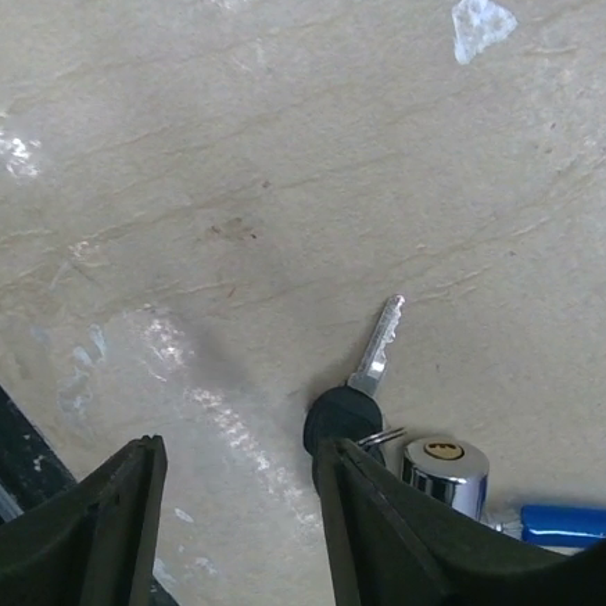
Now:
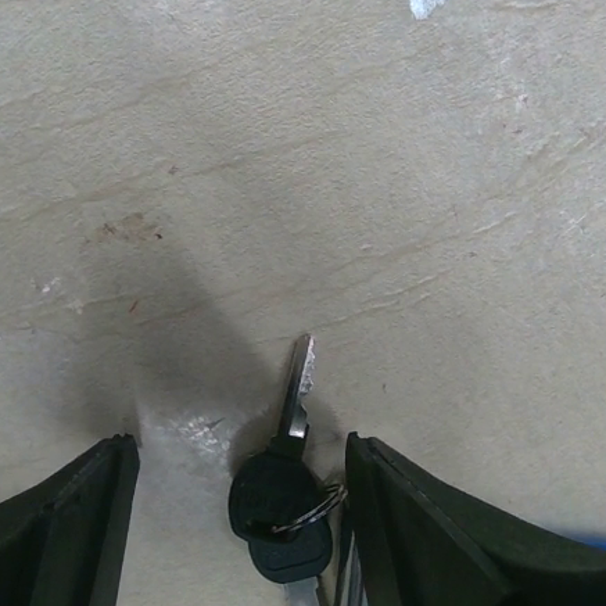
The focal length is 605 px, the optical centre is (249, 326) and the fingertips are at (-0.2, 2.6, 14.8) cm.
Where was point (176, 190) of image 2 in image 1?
[268, 200]
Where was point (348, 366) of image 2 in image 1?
[406, 348]
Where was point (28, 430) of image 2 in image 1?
[143, 393]
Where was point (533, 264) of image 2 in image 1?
[566, 262]
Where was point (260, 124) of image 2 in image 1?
[335, 148]
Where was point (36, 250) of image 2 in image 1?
[159, 246]
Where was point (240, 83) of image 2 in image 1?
[320, 117]
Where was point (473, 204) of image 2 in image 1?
[512, 211]
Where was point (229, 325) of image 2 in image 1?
[307, 309]
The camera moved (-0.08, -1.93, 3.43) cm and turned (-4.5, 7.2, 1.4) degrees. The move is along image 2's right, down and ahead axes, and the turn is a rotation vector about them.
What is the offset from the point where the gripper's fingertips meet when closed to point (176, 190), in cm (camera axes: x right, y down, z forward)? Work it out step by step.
Same point in image 1: (268, 200)
Lens distortion: small
Without the rotation = (268, 200) rotated by (4.5, -7.2, -1.4) degrees = (188, 149)
Shift in y = 149 − 190 = -41 px
Pixels from centre = 149 − 326 = -177 px
Depth = (focal length × move down − pixels from centre × move ahead) ÷ shift = (605 × (-1.93) − (-177) × 3.43) ÷ (-41) = (-1167.65 − (-607.11)) ÷ (-41) = -560.54 ÷ (-41) = 13.7 cm
Right of the camera = (x − centre x) × depth ÷ focal length = (176 − 249) × 13.7 ÷ 605 = -1.7 cm
Down from the camera = (y − centre y) × depth ÷ focal length = (190 − 326) × 13.7 ÷ 605 = -3.1 cm
Offset = (right, down, depth) − fingertips = (-1.7, -3.1, 13.7) − (-0.2, 2.6, 14.8) = (-1.5, -5.7, -1.1) cm
Between the fingers? no
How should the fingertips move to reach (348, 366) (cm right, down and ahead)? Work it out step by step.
Same point in image 1: (406, 348)
Lens distortion: small
Without the rotation = (406, 348) rotated by (4.5, -7.2, -1.4) degrees = (327, 298)
Shift in y = 298 − 366 = -68 px
Pixels from centre = 298 − 326 = -28 px
Depth = (focal length × move down − pixels from centre × move ahead) ÷ shift = (605 × (-1.93) − (-28) × 3.43) ÷ (-68) = (-1167.65 − (-96.04)) ÷ (-68) = -1071.61 ÷ (-68) = 15.8 cm
Right of the camera = (x − centre x) × depth ÷ focal length = (348 − 249) × 15.8 ÷ 605 = 2.6 cm
Down from the camera = (y − centre y) × depth ÷ focal length = (366 − 326) × 15.8 ÷ 605 = 1.0 cm
Offset = (right, down, depth) − fingertips = (2.6, 1.0, 15.8) − (-0.2, 2.6, 14.8) = (2.8, -1.6, 1.0) cm
Between the fingers? no
